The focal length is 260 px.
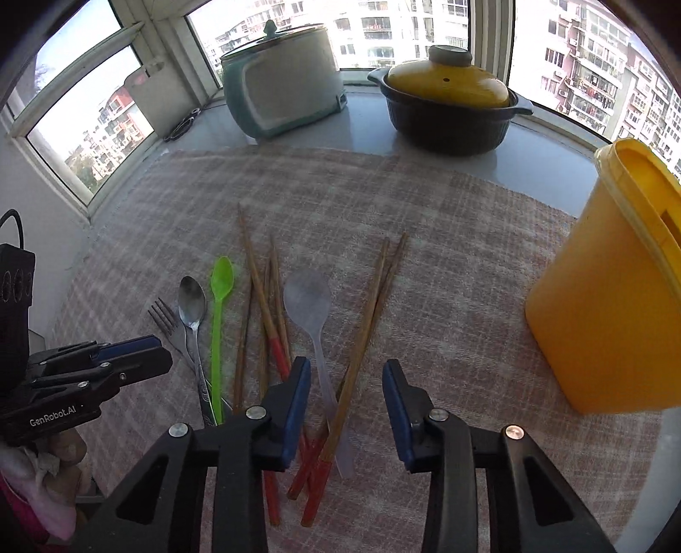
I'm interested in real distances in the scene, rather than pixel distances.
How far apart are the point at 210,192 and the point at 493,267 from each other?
0.336 m

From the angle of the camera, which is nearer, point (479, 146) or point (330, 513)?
point (330, 513)

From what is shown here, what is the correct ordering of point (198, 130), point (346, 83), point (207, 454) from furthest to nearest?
point (198, 130), point (346, 83), point (207, 454)

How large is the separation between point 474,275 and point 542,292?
0.194ft

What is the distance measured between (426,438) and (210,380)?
180 millimetres

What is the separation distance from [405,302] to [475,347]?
0.061 m

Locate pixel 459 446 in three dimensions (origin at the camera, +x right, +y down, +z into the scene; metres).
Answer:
(0.034, 0.044, 0.062)

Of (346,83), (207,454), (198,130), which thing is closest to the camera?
(207,454)

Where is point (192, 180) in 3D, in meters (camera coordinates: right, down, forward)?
(-0.228, -0.176, 0.322)

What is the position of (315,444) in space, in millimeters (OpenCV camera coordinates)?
(-18, 99, 155)

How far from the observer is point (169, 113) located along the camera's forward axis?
0.442m

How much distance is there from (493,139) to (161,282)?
0.405 m

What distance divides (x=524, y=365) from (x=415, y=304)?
3.80 inches

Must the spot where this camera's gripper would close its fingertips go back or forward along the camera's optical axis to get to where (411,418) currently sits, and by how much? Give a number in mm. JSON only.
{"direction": "back", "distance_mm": 52}

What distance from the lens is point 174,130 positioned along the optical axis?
46.0cm

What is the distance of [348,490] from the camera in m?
0.139

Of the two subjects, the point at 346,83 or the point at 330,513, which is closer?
the point at 330,513

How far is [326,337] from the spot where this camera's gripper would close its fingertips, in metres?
0.061

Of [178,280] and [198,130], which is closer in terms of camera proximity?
[178,280]

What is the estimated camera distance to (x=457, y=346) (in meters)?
0.168

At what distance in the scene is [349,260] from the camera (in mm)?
211

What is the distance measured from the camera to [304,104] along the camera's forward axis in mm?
292

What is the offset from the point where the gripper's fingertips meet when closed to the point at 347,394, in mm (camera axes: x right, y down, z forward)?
(2, 29, 37)

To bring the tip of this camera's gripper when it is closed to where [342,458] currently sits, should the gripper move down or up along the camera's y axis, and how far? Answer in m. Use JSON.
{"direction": "down", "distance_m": 0.071}

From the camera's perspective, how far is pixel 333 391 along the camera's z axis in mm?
171

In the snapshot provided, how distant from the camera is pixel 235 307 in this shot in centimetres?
21.3

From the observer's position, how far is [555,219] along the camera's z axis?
0.634ft
